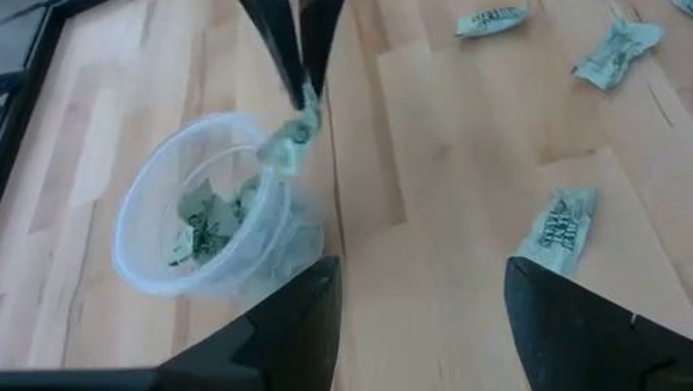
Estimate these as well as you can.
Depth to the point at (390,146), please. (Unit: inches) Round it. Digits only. 13
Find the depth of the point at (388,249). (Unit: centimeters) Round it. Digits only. 28
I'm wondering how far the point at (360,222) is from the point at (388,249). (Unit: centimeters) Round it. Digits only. 3
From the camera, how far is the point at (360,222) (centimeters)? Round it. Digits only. 30
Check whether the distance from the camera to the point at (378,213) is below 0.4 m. Yep.
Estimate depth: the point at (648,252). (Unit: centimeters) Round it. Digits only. 22
